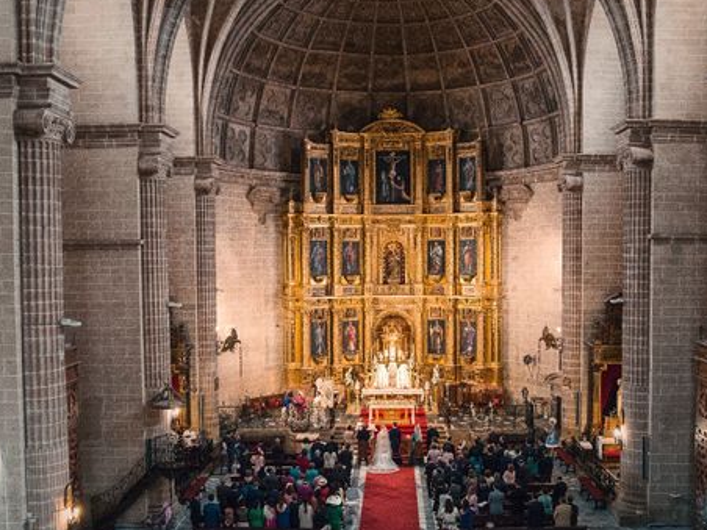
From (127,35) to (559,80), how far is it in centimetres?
1511

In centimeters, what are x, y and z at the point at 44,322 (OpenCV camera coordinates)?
(-524, 99, 1545)

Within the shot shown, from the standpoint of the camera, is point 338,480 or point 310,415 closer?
point 338,480

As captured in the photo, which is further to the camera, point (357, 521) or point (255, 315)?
point (255, 315)

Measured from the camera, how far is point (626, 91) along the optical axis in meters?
22.6

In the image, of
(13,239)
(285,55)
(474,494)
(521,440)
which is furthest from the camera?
(285,55)

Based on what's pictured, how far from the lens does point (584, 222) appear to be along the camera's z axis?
29.7 metres

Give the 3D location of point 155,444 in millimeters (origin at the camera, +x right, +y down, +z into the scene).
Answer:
(-5078, 4625, 23169)

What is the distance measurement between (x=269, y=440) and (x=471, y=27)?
17.7m

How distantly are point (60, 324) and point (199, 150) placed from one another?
14896mm

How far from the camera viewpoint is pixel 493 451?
25675 millimetres

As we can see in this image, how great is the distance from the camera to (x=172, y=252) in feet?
98.4

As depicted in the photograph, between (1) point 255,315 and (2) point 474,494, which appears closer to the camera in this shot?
(2) point 474,494

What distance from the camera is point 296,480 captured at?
2300 cm

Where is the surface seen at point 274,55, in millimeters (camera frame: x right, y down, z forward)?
(-3118, -8304, 35986)

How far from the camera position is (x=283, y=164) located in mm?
37837

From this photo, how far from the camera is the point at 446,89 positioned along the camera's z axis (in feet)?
124

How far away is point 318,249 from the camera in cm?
3746

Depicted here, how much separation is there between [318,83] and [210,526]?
2209 cm

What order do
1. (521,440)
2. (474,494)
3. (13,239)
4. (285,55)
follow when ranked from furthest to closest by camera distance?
(285,55)
(521,440)
(474,494)
(13,239)

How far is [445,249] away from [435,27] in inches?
355

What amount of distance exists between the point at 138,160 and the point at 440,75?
18127mm

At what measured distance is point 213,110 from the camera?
103 feet
